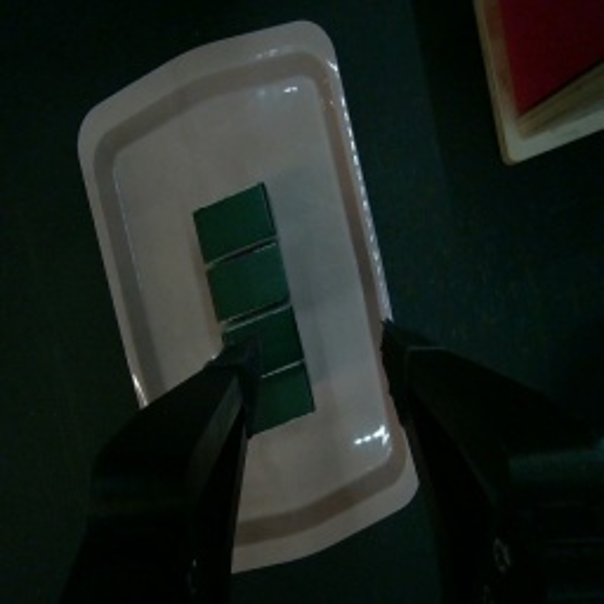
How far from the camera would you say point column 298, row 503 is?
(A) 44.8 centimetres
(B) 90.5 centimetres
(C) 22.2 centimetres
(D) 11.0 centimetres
C
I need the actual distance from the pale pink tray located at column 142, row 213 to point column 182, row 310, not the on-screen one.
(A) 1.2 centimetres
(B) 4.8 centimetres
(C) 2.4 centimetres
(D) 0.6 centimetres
B
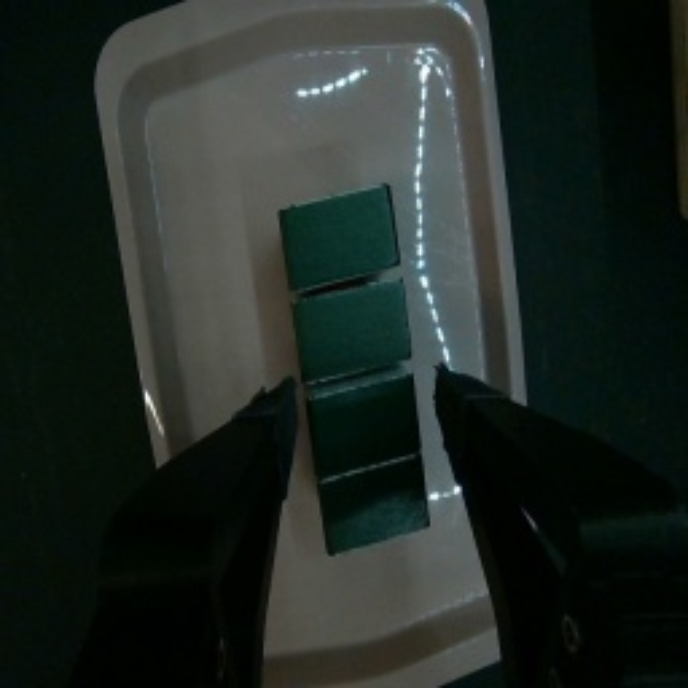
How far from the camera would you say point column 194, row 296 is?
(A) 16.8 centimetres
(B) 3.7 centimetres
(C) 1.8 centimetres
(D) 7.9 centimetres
A
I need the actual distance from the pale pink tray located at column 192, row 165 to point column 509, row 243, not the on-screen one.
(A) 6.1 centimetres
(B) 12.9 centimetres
B
